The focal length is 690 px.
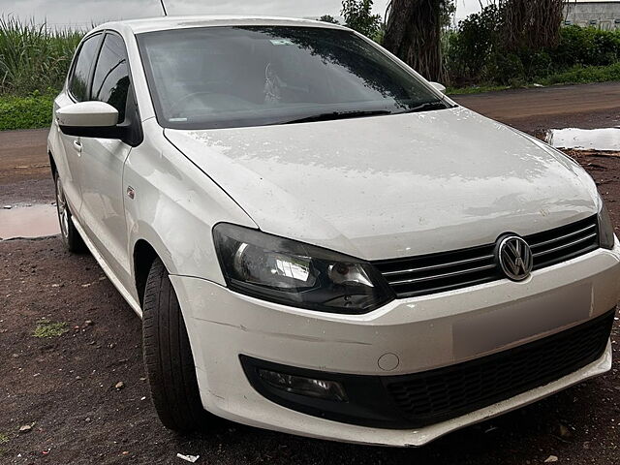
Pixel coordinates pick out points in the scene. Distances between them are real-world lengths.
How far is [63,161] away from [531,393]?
3.12 meters

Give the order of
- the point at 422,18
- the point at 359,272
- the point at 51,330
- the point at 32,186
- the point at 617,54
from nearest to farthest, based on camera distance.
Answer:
the point at 359,272, the point at 51,330, the point at 32,186, the point at 422,18, the point at 617,54

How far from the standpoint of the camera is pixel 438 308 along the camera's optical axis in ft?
6.70

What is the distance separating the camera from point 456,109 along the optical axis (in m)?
3.37

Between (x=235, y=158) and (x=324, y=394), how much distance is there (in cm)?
90

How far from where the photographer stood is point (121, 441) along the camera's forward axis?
104 inches

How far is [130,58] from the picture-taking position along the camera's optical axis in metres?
3.28

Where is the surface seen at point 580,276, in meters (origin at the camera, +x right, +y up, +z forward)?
(0.89, -0.15, 2.29)

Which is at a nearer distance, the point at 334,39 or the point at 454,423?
the point at 454,423

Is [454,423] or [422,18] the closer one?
[454,423]

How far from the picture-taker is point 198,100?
3070 millimetres

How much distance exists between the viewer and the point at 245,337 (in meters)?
2.10

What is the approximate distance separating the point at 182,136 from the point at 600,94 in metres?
13.0

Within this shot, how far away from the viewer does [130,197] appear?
2.78 metres

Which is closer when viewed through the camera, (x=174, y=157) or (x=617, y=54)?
(x=174, y=157)

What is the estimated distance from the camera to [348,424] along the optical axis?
2.13 metres

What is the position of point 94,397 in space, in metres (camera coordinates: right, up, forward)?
(-0.93, -0.71, 2.99)

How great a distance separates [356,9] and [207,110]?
14320 mm

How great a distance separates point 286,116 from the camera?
301 cm

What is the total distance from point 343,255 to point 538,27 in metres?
15.0

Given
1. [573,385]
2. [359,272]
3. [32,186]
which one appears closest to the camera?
[359,272]

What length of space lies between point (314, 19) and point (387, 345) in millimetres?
2776

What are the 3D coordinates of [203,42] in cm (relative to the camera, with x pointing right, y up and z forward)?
(-53, 95, 345)
